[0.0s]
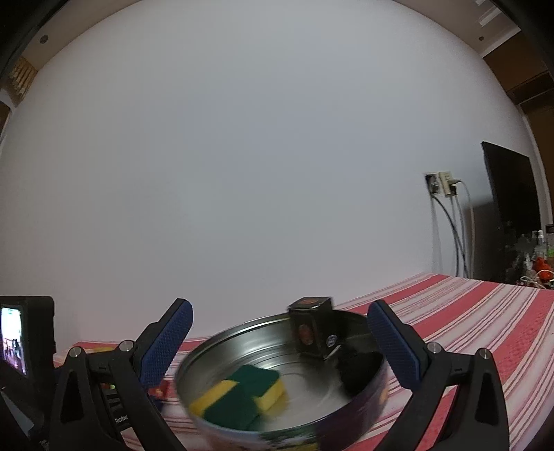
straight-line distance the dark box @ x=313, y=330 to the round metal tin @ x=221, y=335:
15.0 cm
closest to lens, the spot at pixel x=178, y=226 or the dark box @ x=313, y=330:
the dark box @ x=313, y=330
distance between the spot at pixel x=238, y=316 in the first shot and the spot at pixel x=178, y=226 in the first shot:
26.1 cm
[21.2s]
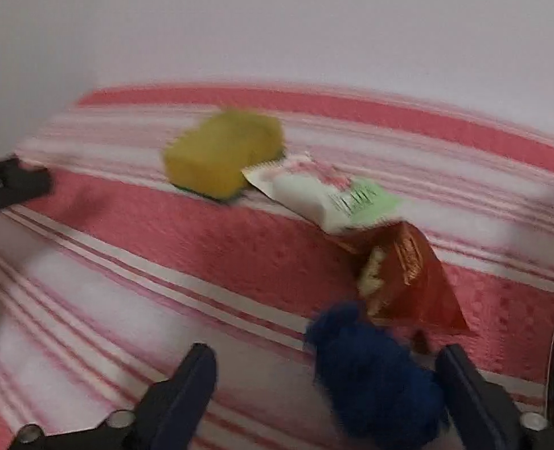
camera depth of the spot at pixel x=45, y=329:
15.5 cm
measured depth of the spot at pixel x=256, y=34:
33.6 cm
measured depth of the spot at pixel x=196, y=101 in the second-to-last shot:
47.7 cm
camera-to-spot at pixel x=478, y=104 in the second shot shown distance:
27.3 cm
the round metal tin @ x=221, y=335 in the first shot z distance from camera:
31.4 cm
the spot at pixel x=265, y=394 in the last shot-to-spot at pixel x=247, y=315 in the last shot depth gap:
2.8 cm
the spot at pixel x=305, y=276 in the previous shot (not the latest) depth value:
51.0 cm
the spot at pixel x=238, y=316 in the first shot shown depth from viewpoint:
49.0 cm
